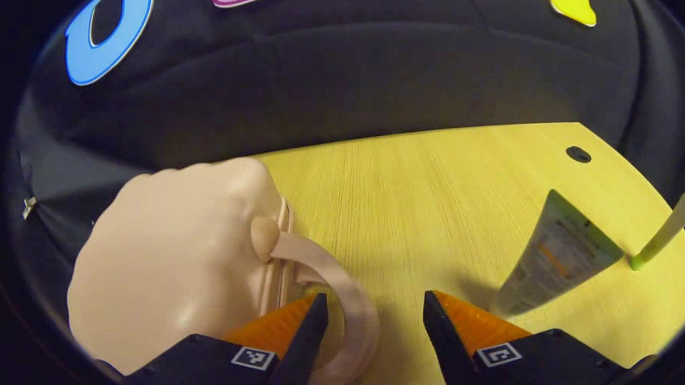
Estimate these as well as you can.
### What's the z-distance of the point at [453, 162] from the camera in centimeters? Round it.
35 cm

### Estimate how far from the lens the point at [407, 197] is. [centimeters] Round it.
32 cm

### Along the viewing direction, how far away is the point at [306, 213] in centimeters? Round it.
33 cm

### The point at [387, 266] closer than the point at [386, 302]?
No

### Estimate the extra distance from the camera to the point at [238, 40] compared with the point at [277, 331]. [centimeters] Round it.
20 cm

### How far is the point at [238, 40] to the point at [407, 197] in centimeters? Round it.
39 cm

